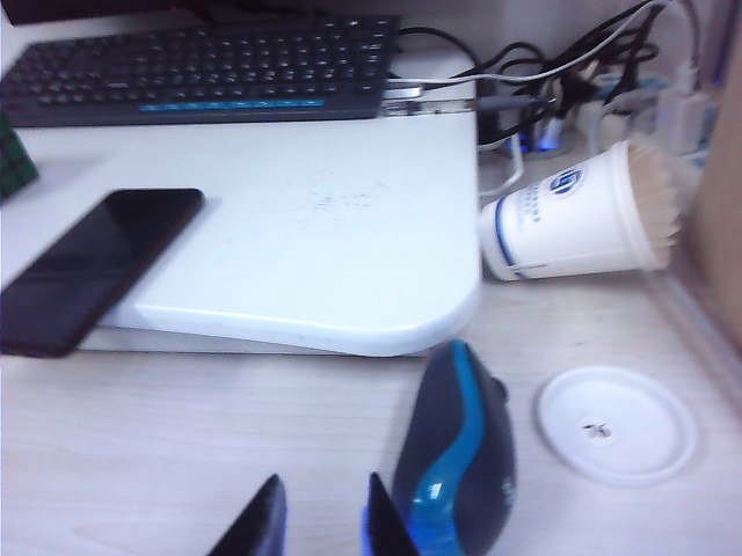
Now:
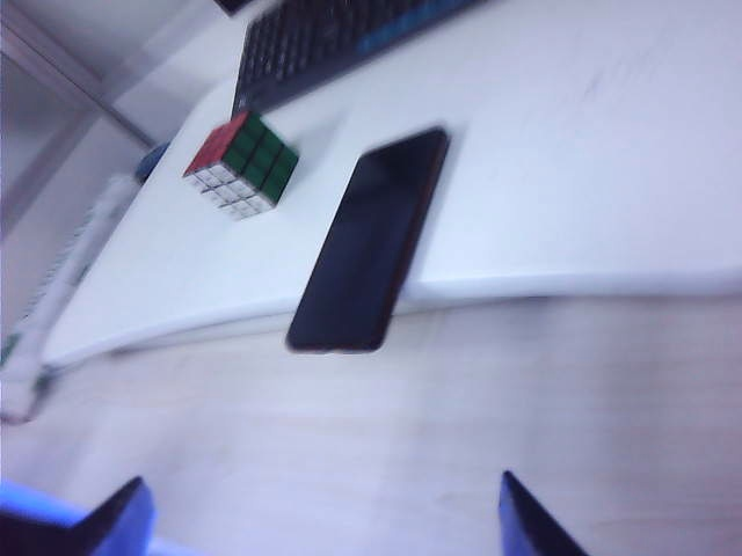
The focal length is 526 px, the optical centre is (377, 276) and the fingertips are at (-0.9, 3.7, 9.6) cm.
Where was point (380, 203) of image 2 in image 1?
[116, 233]
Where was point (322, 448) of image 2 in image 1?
out of view
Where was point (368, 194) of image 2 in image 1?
[104, 224]
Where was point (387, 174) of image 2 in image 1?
[130, 211]
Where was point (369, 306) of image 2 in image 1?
[72, 314]
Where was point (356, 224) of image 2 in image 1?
[83, 245]
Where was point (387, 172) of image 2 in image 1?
[131, 209]
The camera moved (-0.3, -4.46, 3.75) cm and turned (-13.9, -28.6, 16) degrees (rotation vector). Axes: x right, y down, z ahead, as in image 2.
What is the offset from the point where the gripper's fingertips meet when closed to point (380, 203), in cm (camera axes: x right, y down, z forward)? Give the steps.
Match in image 1: (116, 233)
Lens distortion: small
With the camera's turn undone = (116, 233) rotated by (13.9, 28.6, -16) degrees = (373, 145)
Parallax in y = 145 - 203 = -58 px
Pixels from centre = 145 - 276 = -131 px
Depth = (focal length * move down - pixels from centre * move ahead) / parallax = (526 * (-4.46) - (-131) * 3.75) / (-58) = (-2345.96 - (-491.25)) / (-58) = -1854.71 / (-58) = 32.0 cm
Right of the camera = (x - centre x) * depth / focal length = (380 - 377) * 32.0 / 526 = 0.2 cm
Down from the camera = (y - centre y) * depth / focal length = (203 - 276) * 32.0 / 526 = -4.4 cm
Offset = (right, down, depth) - fingertips = (0.2, -4.4, 32.0) - (-0.9, 3.7, 9.6) = (1.1, -8.1, 22.4) cm
Between the fingers? no
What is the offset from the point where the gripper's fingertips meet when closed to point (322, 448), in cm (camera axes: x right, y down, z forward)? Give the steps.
Match in image 1: out of view, so can't triangulate
Depth by eye: about 32.9 cm
Right of the camera = (x - centre x) * depth / focal length = (322 - 377) * 32.9 / 526 = -3.4 cm
Down from the camera = (y - centre y) * depth / focal length = (448 - 276) * 32.9 / 526 = 10.8 cm
Offset = (right, down, depth) - fingertips = (-3.4, 10.8, 32.9) - (-0.9, 3.7, 9.6) = (-2.5, 7.1, 23.3) cm
Between the fingers? no
